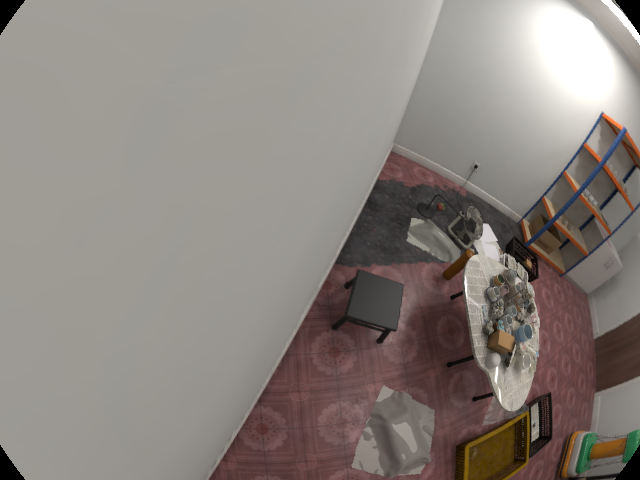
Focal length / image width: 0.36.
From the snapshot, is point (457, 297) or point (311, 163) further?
point (457, 297)

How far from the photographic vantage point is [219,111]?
8.7 centimetres

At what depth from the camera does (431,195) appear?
202.4 centimetres

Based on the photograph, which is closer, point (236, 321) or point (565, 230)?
point (236, 321)

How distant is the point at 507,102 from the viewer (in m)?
1.354

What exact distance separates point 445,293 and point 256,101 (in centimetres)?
166.3

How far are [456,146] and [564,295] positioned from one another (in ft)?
7.562

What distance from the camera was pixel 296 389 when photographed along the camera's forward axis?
977 mm

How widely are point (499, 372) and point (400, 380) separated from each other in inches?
21.56

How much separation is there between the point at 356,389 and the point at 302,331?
1.421ft

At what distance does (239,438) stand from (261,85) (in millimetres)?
1301

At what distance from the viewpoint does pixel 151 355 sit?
106 mm

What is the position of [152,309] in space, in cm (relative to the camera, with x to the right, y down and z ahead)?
(-9.2, 3.8, 9.8)

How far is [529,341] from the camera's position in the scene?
821 millimetres

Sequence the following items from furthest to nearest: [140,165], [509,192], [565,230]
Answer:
[509,192] > [565,230] > [140,165]

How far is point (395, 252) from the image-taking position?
155.8 centimetres

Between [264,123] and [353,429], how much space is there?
4.251 feet

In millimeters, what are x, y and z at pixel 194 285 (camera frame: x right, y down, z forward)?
(-82, 30, 133)

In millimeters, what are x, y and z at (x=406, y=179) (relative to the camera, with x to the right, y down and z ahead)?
(853, -597, 2097)

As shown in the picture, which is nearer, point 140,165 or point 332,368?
point 140,165

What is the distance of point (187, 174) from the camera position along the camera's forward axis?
8.9 centimetres

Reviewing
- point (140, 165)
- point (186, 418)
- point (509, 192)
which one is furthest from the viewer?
point (509, 192)

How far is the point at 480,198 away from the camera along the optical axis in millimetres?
2203
